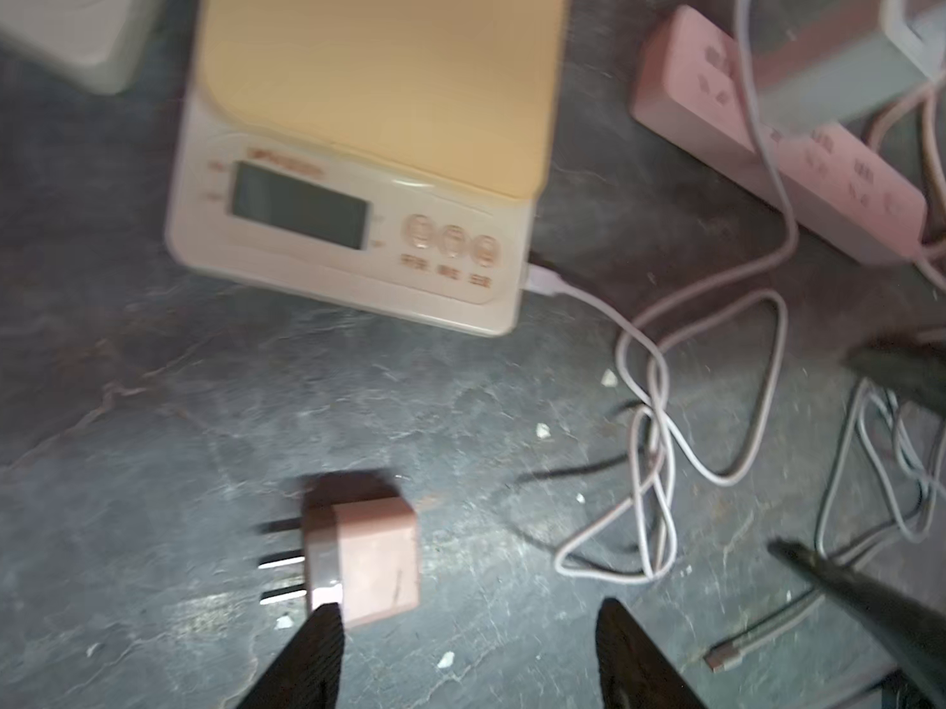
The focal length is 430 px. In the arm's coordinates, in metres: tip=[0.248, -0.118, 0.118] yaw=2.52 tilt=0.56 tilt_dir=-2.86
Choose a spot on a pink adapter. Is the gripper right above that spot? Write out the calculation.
Pink adapter: at (368, 563)
Spot straight below the gripper: (388, 498)
Gap right in the picture ~ -0.010 m
Gap up in the picture ~ -0.020 m
Picture right, in the arm's axes = (cos(yaw), sin(yaw)) = (cos(2.52), sin(2.52)) = (-0.813, 0.582)
Picture up, in the arm's axes = (-sin(yaw), cos(yaw)) = (-0.582, -0.813)
Move = gap right * picture right + gap up * picture up = -0.010 * (-0.813, 0.582) + (-0.020) * (-0.582, -0.813) = (0.020, 0.010) m
New position = tip + move = (0.248, -0.118) + (0.020, 0.010) = (0.268, -0.108) m
Length of the move = sqrt(0.020**2 + 0.010**2) = 0.022 m
Lined up (within 0.02 m)? 0.022 >= 0.02, so no
